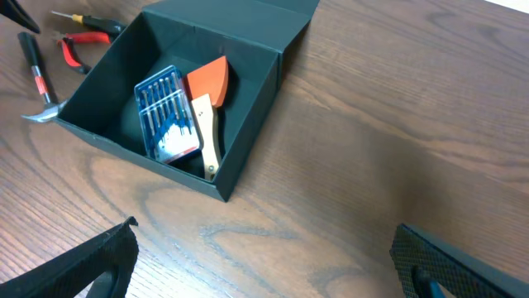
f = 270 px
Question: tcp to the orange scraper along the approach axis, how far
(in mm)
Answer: 300 mm

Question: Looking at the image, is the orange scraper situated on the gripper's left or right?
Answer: left

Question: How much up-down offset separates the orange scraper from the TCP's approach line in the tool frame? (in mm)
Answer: up 6 mm

